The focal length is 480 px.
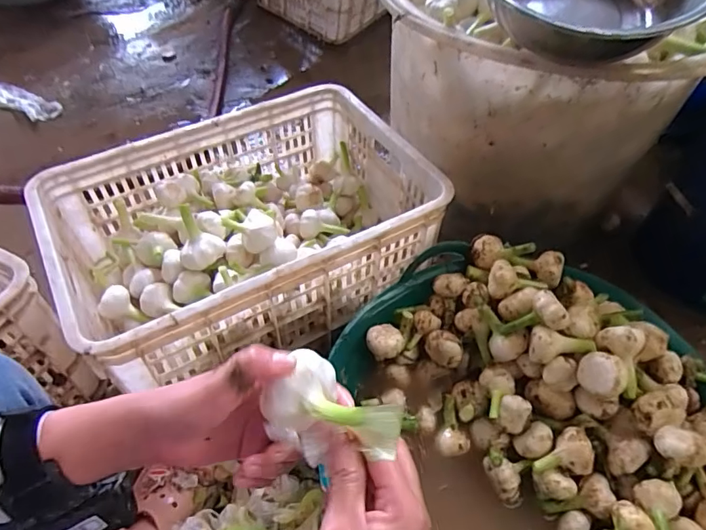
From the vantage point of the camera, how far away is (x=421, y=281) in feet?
2.479

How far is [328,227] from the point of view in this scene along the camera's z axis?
82.0cm

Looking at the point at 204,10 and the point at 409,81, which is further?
the point at 204,10

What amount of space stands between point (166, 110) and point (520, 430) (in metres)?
1.227

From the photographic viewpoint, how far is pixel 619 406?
628 millimetres

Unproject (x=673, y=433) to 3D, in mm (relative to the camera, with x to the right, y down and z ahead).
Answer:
(367, 193, 552)

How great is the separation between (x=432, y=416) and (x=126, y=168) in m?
0.609

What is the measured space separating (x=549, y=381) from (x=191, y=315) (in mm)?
459

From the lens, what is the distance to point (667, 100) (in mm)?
724

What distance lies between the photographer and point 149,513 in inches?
23.65

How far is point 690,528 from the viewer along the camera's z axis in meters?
0.544

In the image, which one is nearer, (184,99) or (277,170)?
(277,170)

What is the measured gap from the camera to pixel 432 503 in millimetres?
614

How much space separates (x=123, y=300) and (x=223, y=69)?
1.009 metres

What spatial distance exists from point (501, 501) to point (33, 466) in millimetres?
534

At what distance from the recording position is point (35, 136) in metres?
1.244

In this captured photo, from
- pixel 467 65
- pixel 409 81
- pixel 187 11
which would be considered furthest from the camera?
pixel 187 11

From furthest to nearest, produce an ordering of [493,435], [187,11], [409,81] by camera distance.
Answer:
[187,11], [409,81], [493,435]

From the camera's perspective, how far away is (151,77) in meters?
1.397

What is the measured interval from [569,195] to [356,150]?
0.388 meters

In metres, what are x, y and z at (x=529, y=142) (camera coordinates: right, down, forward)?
(0.284, -0.197, 0.774)

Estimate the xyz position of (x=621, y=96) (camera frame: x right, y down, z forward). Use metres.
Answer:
(0.383, -0.241, 0.687)

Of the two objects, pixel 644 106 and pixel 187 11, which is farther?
pixel 187 11
